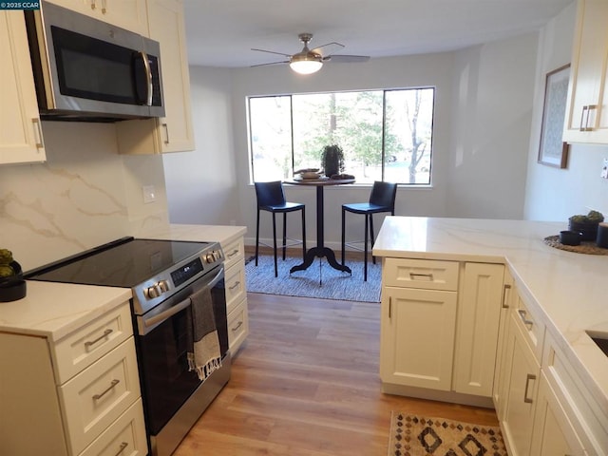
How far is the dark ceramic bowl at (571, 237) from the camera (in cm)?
202.7
